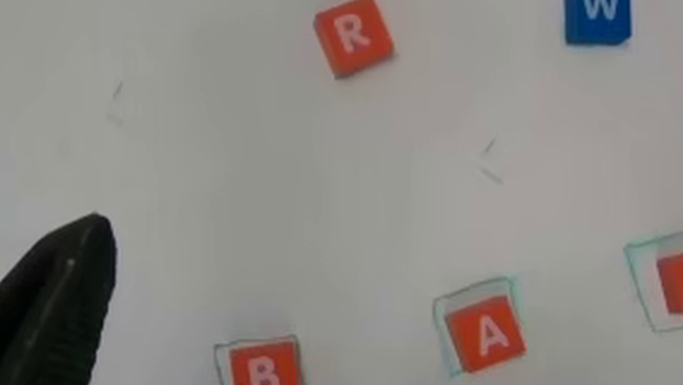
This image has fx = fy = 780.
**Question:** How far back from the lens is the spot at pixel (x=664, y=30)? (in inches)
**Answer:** 16.8 in.

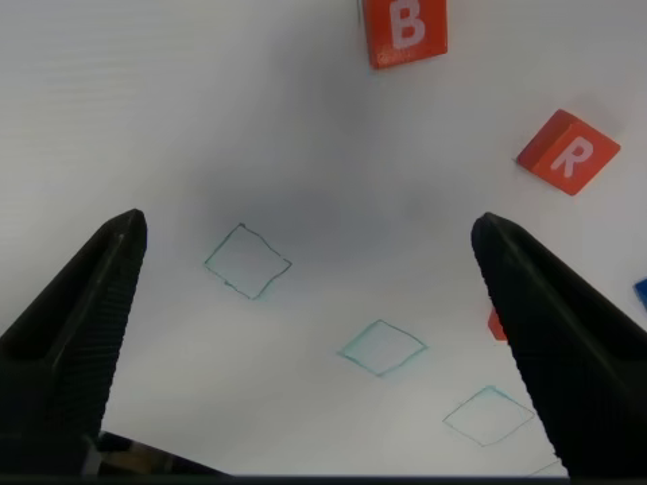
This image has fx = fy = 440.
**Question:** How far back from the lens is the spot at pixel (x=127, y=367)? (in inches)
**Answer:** 11.1 in.

